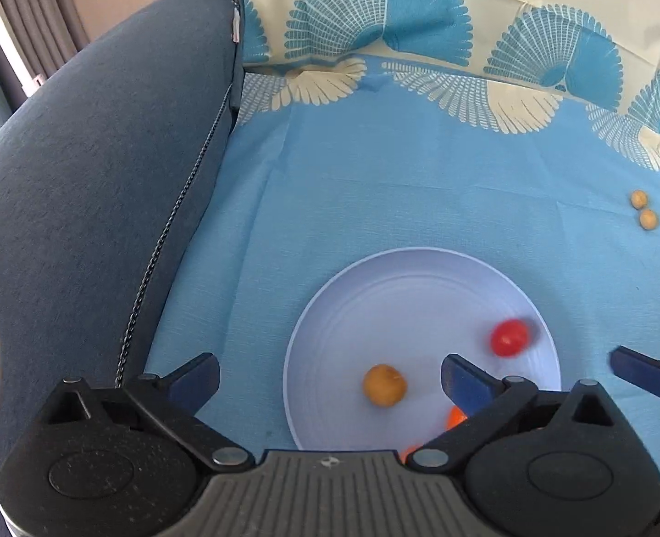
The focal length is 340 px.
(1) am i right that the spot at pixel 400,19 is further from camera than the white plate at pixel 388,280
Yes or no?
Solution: Yes
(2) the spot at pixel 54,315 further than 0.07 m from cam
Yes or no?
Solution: Yes
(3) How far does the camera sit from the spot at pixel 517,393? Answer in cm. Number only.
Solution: 8.1
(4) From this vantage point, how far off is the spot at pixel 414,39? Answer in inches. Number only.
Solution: 15.0
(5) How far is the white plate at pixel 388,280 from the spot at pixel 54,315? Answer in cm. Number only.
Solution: 22.6
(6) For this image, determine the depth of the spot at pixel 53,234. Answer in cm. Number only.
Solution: 15.2
